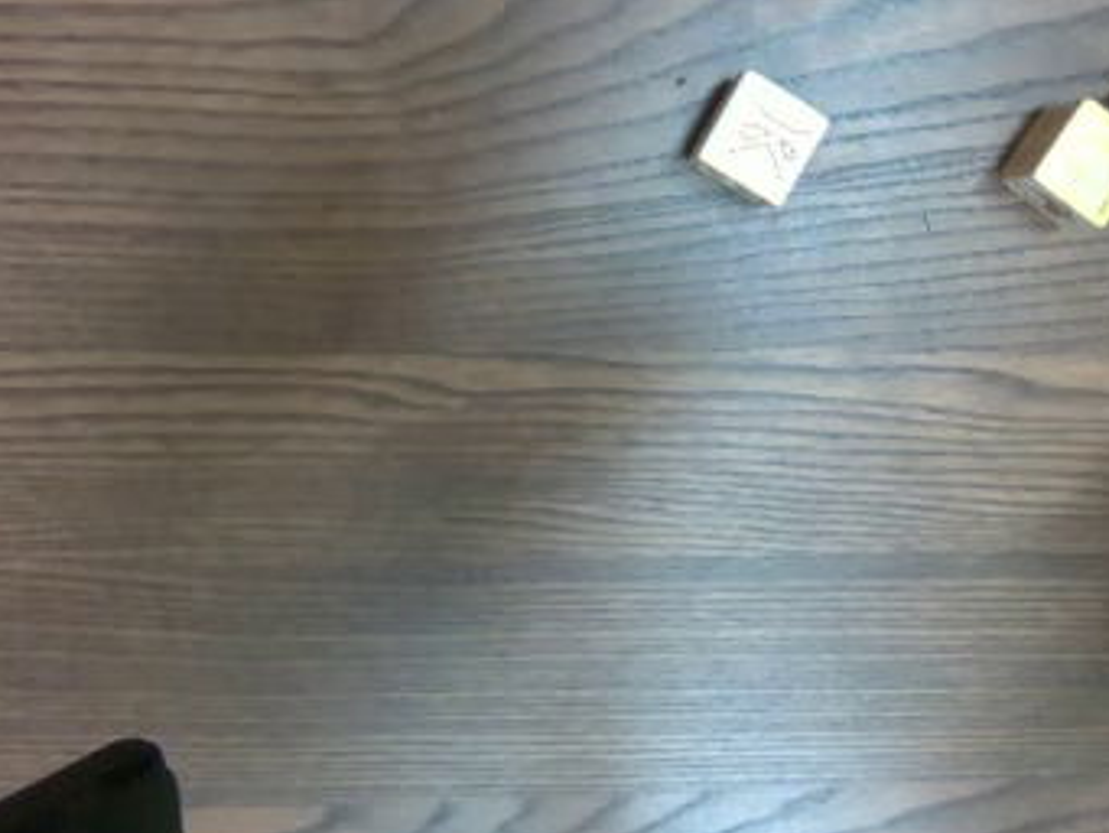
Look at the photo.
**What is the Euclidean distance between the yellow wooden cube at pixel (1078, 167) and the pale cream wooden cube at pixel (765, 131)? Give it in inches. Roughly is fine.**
around 4 in

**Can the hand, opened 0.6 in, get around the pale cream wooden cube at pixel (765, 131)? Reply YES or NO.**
NO

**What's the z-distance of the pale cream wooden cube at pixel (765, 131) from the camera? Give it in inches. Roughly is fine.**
around 12 in

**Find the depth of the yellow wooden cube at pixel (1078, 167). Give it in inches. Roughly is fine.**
around 13 in

